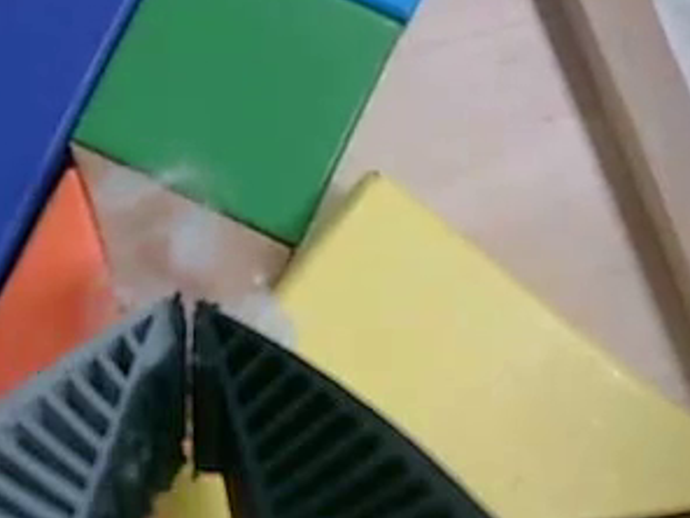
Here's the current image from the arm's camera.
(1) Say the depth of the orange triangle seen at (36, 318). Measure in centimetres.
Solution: 13.6 cm
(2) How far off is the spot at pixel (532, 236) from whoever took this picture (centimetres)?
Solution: 14.8 cm
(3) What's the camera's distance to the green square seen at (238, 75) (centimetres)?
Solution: 13.9 cm
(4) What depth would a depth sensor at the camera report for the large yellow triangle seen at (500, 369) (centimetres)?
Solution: 13.8 cm
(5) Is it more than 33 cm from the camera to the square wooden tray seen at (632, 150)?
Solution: no
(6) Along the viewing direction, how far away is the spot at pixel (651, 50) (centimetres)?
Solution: 14.6 cm
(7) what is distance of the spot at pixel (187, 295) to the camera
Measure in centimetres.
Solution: 13.8 cm
